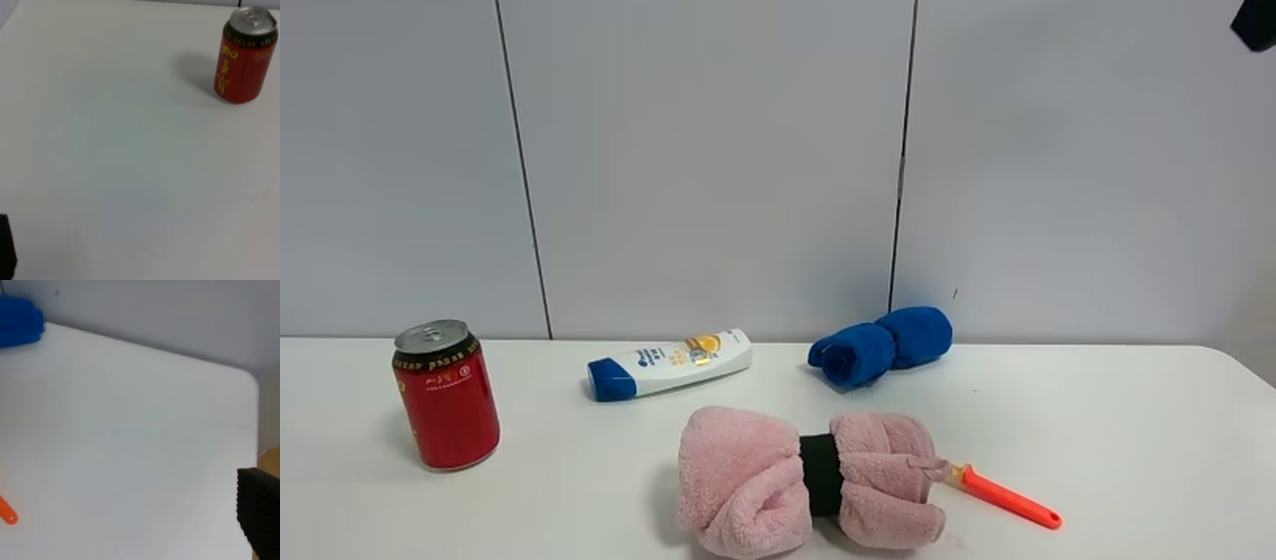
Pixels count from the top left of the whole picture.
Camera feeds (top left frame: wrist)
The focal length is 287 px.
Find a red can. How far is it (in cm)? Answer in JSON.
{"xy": [245, 55], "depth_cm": 41.5}
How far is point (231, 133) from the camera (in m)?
0.44
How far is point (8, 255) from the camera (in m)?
0.10
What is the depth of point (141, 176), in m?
0.40
